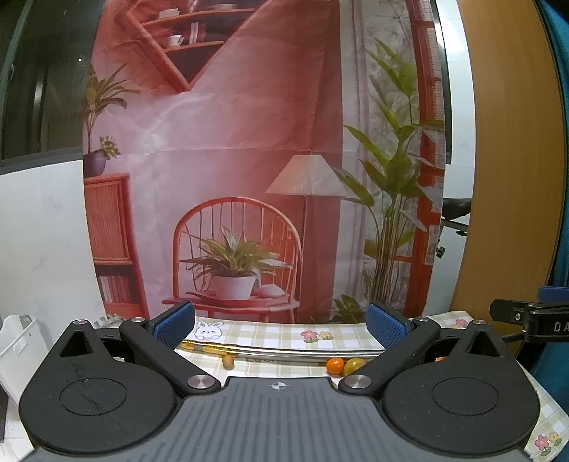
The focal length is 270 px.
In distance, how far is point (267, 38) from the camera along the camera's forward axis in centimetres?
60.5

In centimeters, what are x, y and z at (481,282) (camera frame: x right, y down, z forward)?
(59.0, 12.4, 60.5)

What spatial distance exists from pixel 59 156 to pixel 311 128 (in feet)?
3.77

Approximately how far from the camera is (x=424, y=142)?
28.00 inches

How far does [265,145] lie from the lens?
69.5cm

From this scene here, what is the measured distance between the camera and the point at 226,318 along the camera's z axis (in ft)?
2.73

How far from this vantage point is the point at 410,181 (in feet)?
2.44

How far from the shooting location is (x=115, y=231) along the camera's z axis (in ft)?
2.37

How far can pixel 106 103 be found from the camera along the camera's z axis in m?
0.61

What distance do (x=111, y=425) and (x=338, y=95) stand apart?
80.1cm

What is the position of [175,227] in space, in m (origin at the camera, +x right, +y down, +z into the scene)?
(-0.301, -0.038, 0.739)

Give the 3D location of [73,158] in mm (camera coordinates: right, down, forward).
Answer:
(-928, -369, 896)

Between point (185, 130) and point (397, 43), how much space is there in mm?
725

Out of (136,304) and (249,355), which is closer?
(249,355)

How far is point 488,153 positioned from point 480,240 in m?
0.25

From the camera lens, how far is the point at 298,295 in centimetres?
82.8

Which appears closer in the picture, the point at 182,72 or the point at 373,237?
the point at 182,72

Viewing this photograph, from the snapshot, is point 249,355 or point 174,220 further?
point 174,220

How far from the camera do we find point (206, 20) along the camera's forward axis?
0.57m

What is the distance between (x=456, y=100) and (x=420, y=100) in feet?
2.16

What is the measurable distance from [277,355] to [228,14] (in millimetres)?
928
